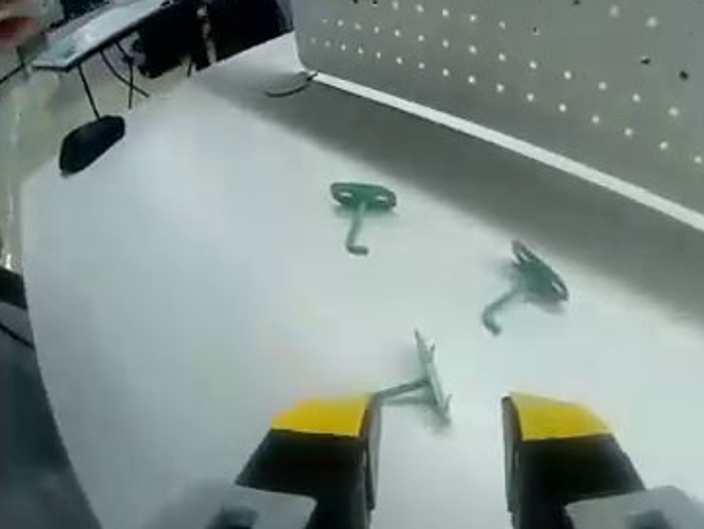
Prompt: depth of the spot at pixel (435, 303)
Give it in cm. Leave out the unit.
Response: 21.6

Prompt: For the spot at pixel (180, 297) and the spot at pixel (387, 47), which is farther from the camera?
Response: spot at pixel (387, 47)

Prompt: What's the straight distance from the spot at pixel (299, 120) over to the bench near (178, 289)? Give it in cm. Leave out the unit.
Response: 21.1

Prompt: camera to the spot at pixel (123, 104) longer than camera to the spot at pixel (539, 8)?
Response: yep

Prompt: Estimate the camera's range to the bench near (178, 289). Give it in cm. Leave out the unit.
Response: 25.3

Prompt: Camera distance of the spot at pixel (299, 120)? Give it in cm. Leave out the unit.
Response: 38.1

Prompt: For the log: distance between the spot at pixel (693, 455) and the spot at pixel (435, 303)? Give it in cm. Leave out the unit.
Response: 15.6

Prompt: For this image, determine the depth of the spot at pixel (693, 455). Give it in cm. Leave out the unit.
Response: 12.5

